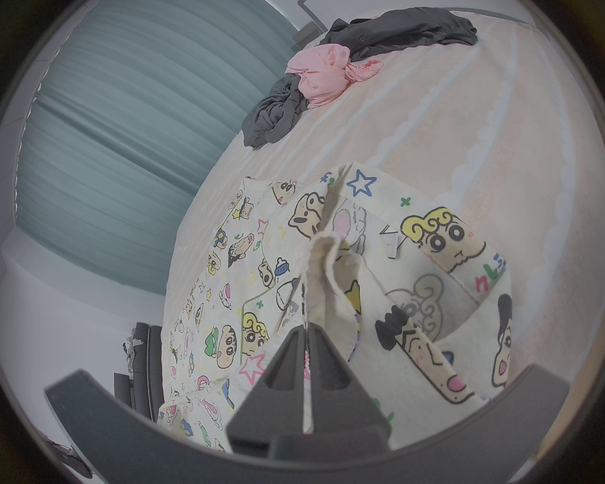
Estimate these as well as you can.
Q1. I'd like to know the distance between pixel (315,215) and pixel (437,285). [cm] Digits only.
A1. 10.1

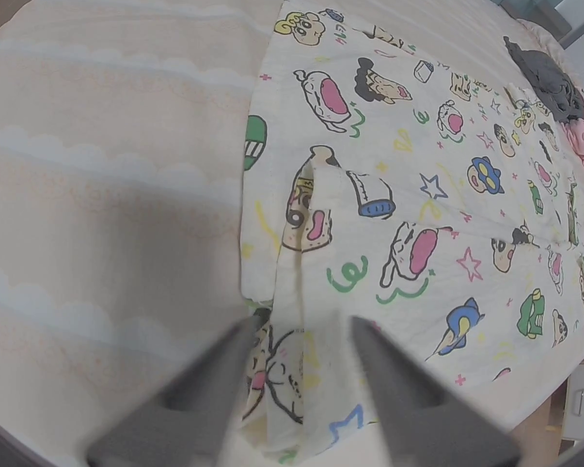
Q2. I'd like to know the distance between pixel (507,83) and pixel (159,26). [cm] Digits only.
A2. 54.2

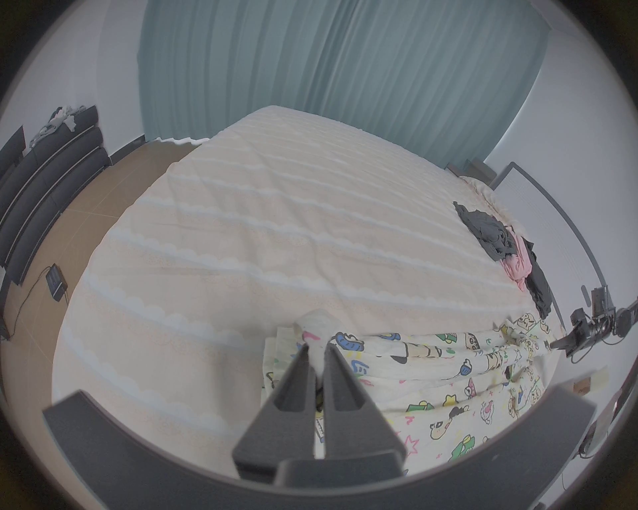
Q3. I'd like to know the distance between pixel (247,165) and pixel (204,206). [cm] Digits only.
A3. 14.8

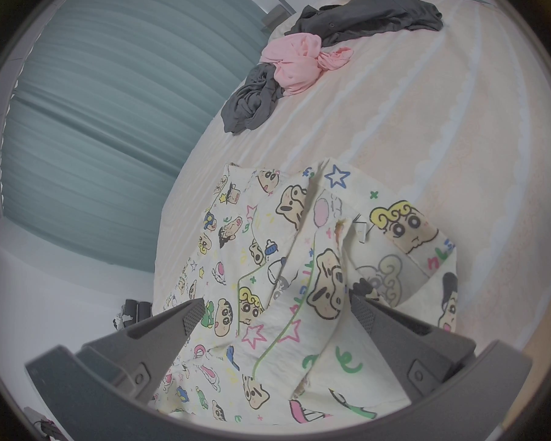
Q4. I'd like to know the distance between pixel (313,124) and pixel (371,101). [cm] Digits only.
A4. 8.6

